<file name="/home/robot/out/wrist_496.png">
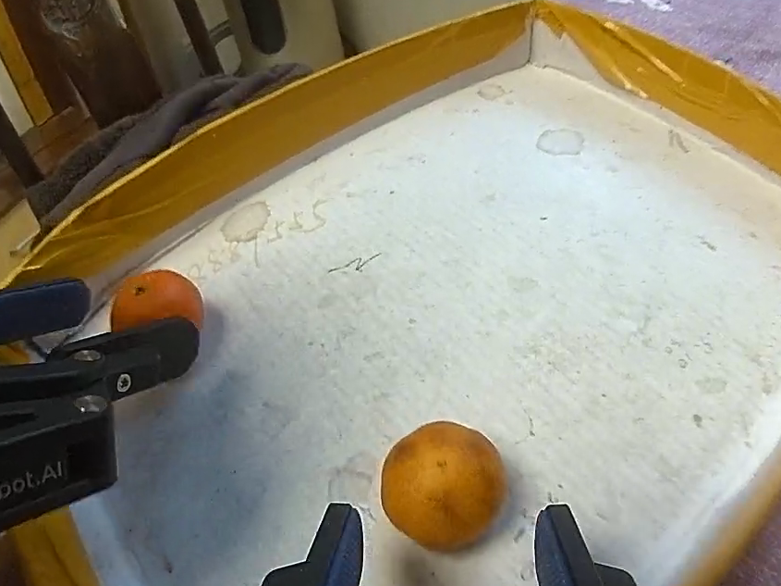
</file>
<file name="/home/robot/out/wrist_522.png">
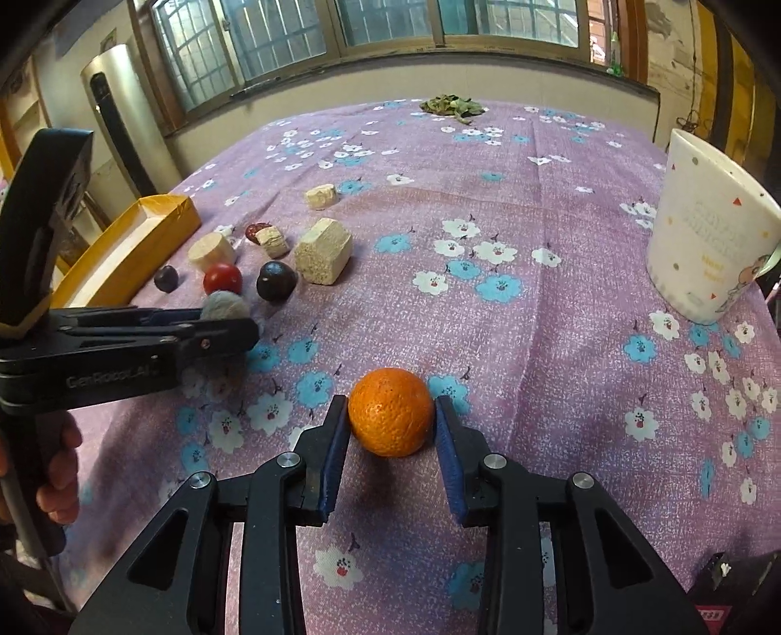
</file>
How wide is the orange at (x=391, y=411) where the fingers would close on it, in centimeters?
Probably around 3.1 centimetres.
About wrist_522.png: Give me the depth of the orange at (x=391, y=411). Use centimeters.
It's roughly 10.1 centimetres from the lens.
